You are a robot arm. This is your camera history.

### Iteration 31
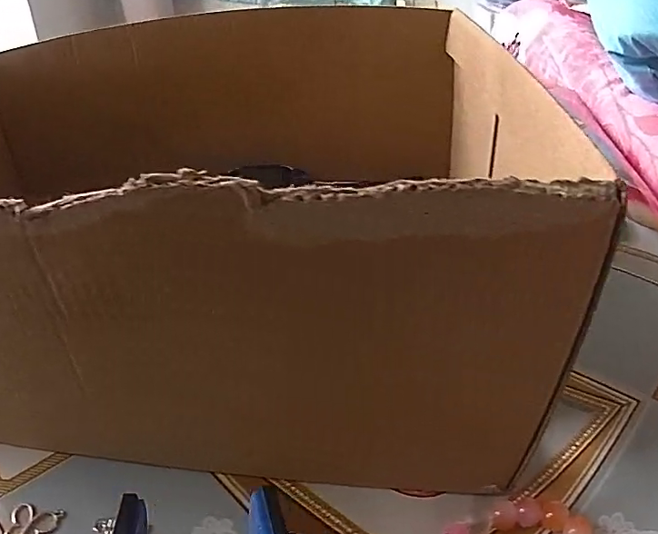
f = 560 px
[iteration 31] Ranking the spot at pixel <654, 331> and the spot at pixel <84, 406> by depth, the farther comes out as the spot at pixel <654, 331>.

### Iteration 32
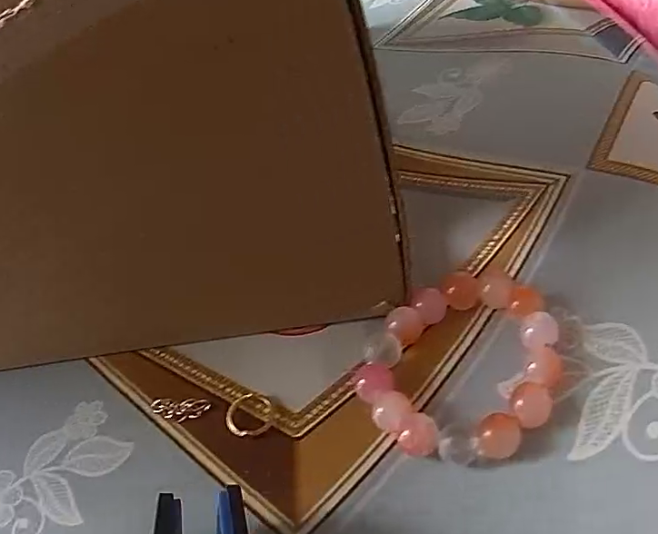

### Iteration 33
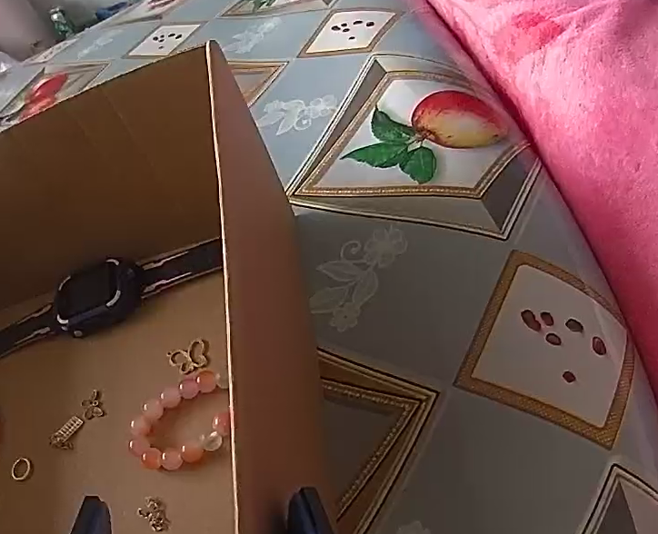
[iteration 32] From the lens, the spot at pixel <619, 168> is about 16 cm away.
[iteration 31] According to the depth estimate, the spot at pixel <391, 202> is 11 cm from the camera.
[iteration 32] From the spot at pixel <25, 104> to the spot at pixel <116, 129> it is 2 cm.
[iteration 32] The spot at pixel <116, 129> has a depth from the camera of 11 cm.
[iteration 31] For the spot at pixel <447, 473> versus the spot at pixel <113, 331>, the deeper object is the spot at pixel <447, 473>.
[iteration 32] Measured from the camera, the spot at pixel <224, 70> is 10 cm away.
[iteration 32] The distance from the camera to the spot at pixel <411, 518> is 11 cm.
